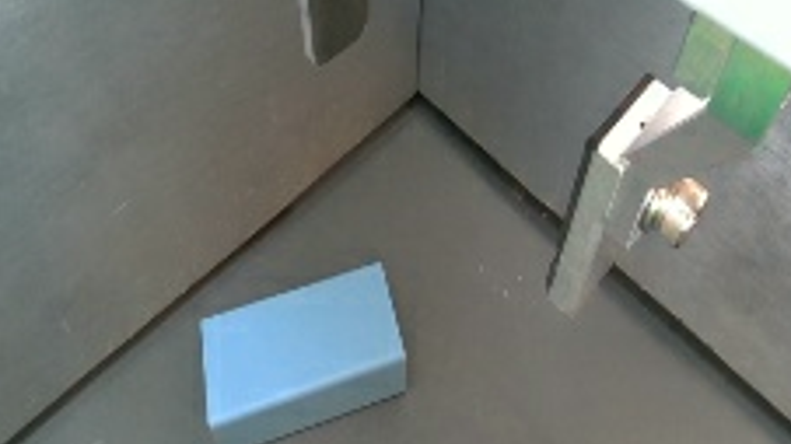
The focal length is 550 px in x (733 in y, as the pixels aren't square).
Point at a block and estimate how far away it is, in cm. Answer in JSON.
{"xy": [320, 351], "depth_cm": 28.3}
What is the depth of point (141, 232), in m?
0.313
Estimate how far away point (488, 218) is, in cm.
36.6
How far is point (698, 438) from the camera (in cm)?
29.6
